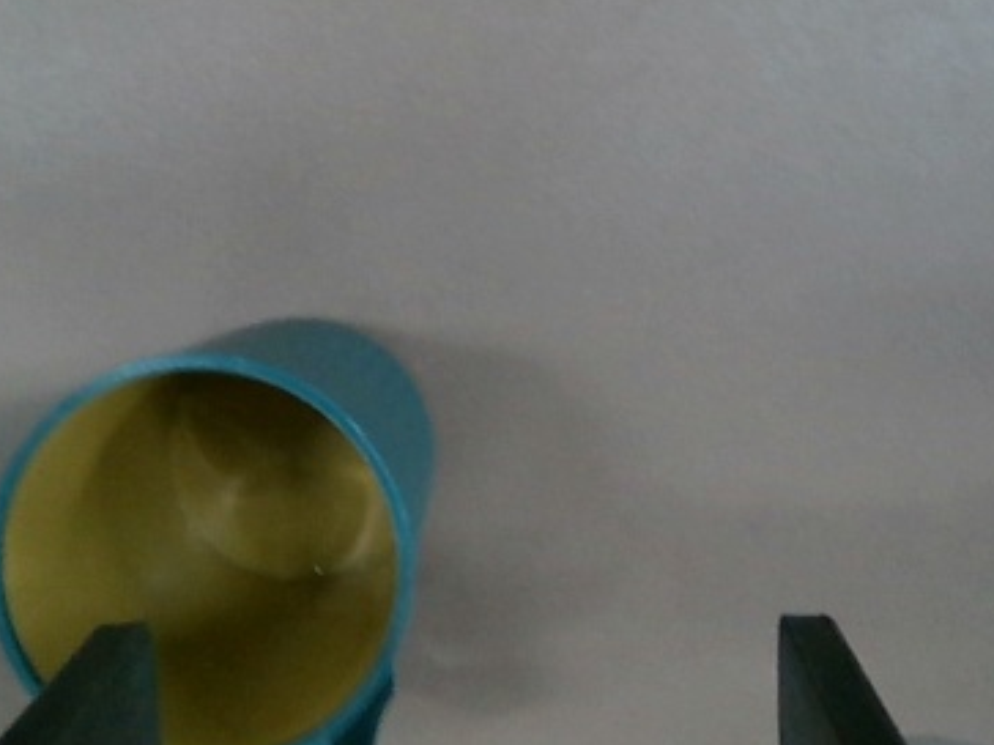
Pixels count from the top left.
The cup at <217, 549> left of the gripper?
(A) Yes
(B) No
A
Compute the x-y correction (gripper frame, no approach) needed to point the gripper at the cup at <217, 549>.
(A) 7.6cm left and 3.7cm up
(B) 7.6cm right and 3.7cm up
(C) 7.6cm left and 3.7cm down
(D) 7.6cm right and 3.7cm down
C
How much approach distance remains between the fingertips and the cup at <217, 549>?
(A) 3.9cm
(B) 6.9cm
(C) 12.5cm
C
